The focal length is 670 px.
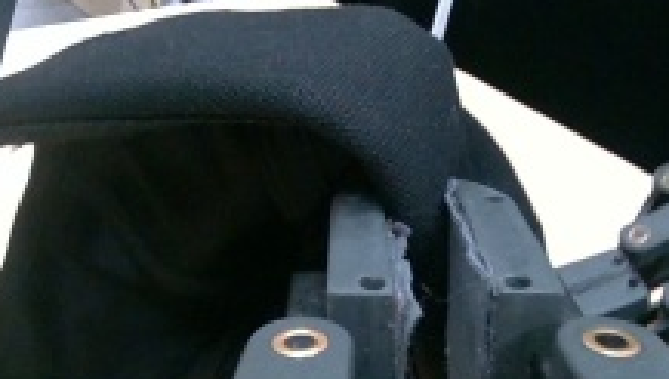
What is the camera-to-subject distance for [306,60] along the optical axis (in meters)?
0.110

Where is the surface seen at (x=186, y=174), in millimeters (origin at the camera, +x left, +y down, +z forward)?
(35, -4, 160)

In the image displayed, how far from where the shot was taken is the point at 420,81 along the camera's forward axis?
12.1cm

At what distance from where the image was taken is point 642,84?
1118mm

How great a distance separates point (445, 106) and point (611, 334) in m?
0.066

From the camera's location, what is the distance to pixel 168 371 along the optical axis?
180 mm

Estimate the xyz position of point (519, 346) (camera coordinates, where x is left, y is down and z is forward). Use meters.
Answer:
(-0.022, 0.019, 0.078)

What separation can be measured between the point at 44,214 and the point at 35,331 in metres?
0.033

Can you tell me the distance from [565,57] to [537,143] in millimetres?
722

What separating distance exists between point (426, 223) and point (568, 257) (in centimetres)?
35.1

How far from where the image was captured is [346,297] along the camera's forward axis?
78 millimetres

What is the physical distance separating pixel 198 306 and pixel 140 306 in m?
0.015

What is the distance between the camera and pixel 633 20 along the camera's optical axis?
3.590 ft

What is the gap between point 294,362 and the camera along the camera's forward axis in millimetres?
67

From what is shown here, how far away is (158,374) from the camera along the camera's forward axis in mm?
180

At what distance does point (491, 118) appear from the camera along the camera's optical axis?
1.869 ft

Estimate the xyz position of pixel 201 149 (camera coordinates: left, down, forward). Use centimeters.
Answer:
(3.0, -0.9, 15.5)
